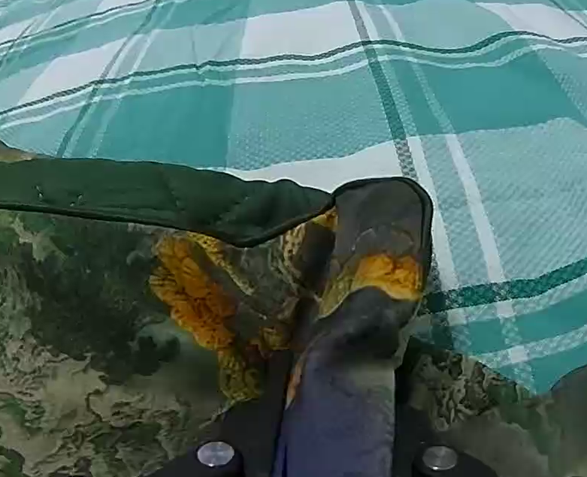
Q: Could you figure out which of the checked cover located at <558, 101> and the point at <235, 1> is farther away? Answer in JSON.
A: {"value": "point at <235, 1>"}
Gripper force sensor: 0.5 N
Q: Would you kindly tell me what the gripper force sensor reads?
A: The gripper force sensor reads 0.5 N.
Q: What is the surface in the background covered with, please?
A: A checked cloth.
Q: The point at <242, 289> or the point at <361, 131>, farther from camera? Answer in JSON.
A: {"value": "point at <361, 131>"}
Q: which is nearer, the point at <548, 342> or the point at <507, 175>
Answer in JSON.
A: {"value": "point at <548, 342>"}
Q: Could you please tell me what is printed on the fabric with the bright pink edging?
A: Its edging is dark green, not pink; the print is mottled, with orange patches.
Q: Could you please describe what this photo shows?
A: A patterned piece of fabric in dark green, grey and orange, with dark green edging, is in the foreground, and part of it is folded up near the middle. Behind it is a teal and white checked cloth. Dark parts with round metallic fasteners, probably the gripper's, are at the bottom edge.
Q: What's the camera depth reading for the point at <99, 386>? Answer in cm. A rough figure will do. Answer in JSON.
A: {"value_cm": 10}
